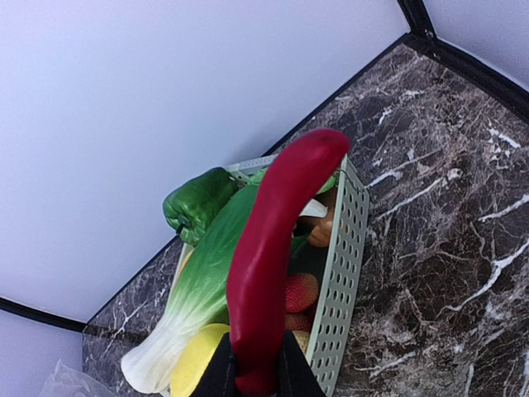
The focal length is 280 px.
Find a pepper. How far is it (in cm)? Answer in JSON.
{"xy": [195, 203], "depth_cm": 29.5}
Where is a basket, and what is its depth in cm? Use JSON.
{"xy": [339, 285], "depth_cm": 22.3}
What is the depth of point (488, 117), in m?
0.226
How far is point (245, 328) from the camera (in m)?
0.077
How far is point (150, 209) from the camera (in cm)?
51.3
